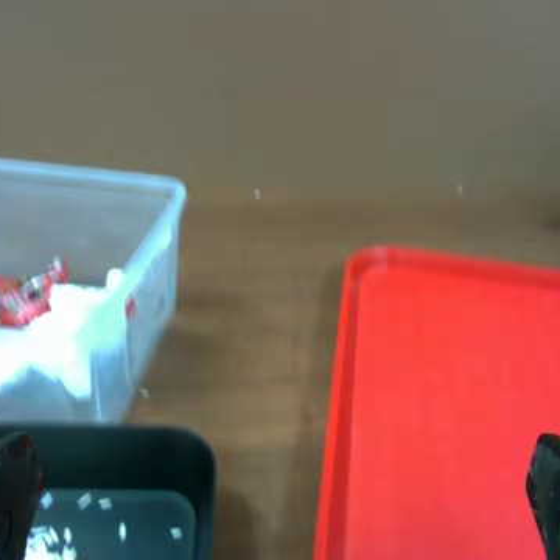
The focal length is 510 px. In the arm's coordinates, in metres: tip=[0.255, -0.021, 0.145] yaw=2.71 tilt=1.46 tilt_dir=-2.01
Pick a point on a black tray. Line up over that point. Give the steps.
Black tray: at (148, 465)
Spot straight below the gripper: below the image
Gap right in the image ~ -0.058 m
Gap up in the image ~ 0.097 m
Image right, in the arm's axes = (cos(yaw), sin(yaw)) = (cos(2.71), sin(2.71)) = (-0.908, 0.418)
Image up, in the arm's axes = (-sin(yaw), cos(yaw)) = (-0.418, -0.908)
Move = gap right * image right + gap up * image up = -0.058 * (-0.908, 0.418) + 0.097 * (-0.418, -0.908) = (0.012, -0.112) m
Goal = tip + move = (0.255, -0.021) + (0.012, -0.112) = (0.267, -0.133) m
Length of the move = sqrt(0.012**2 + (-0.112)**2) = 0.113 m
Already lined up (within 0.02 m)? 0.113 >= 0.02, so no
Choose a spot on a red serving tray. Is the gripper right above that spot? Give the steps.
Red serving tray: at (497, 352)
Spot straight below the gripper: below the image
Gap right in the image ~ 0.165 m
Gap up in the image ~ 0.225 m
Image right, in the arm's axes = (cos(yaw), sin(yaw)) = (cos(2.71), sin(2.71)) = (-0.908, 0.418)
Image up, in the arm's axes = (-sin(yaw), cos(yaw)) = (-0.418, -0.908)
Move = gap right * image right + gap up * image up = 0.165 * (-0.908, 0.418) + 0.225 * (-0.418, -0.908) = (-0.244, -0.135) m
Goal = tip + move = (0.255, -0.021) + (-0.244, -0.135) = (0.011, -0.156) m
Length of the move = sqrt((-0.244)**2 + (-0.135)**2) = 0.279 m
Lined up (within 0.02 m)? 0.279 >= 0.02, so no
